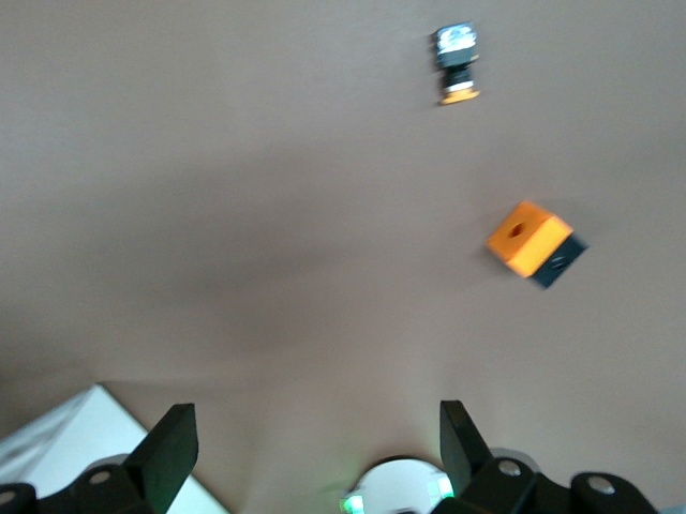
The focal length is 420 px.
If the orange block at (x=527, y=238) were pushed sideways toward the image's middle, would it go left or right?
Left
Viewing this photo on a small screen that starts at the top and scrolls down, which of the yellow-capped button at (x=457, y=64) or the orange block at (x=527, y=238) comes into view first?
The yellow-capped button
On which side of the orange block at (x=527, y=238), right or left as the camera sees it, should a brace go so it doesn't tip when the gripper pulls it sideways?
Left
